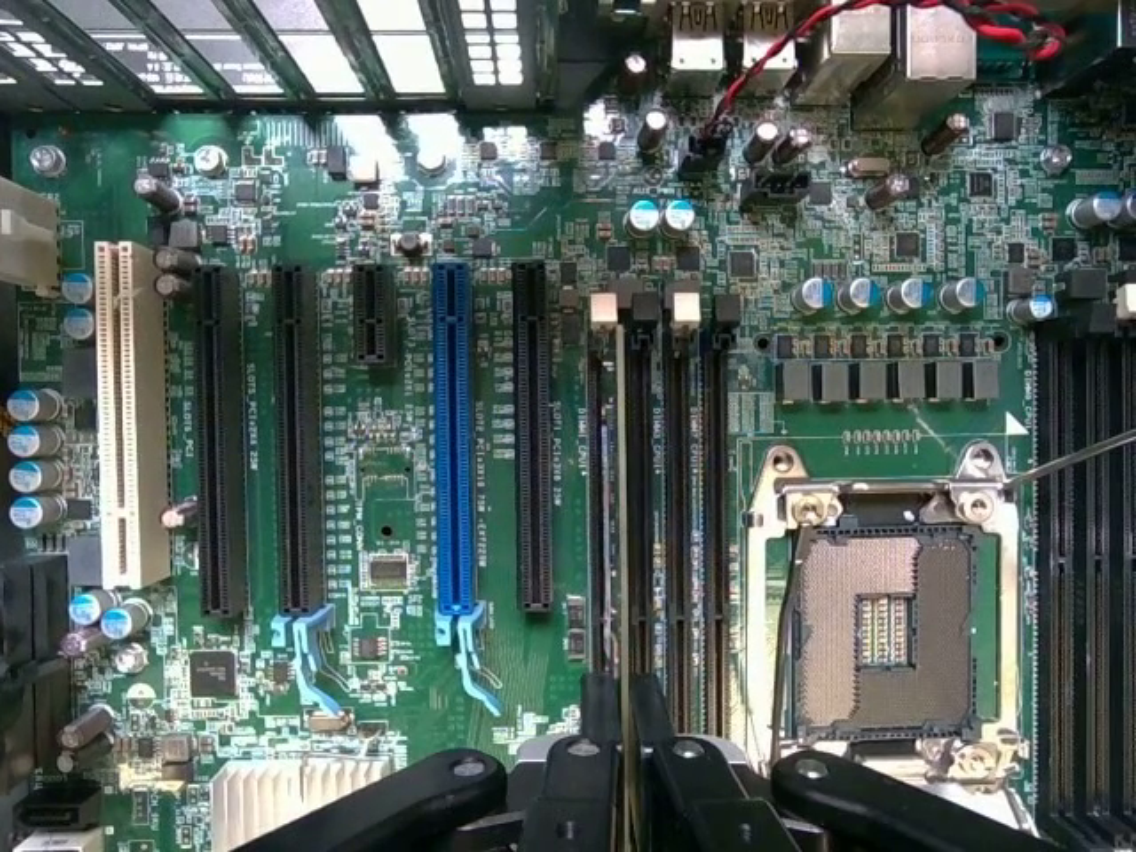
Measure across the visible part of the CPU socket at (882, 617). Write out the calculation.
Actual span: about 5.8 cm
Edges: (881, 738), (884, 527)
Span in the image = sqrt((884 - 881)^2 + (738 - 527)^2) = 211 px
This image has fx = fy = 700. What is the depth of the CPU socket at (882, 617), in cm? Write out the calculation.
Distance = focal length * actual span / span in the image = 700 * 5.8 / 211 = 19.2 cm
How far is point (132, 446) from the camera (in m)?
0.17
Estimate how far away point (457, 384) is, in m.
0.18
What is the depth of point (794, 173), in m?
0.18
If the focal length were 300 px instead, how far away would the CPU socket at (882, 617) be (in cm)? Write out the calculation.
Distance = focal length * actual span / span in the image = 300 * 5.8 / 211 = 8.2 cm
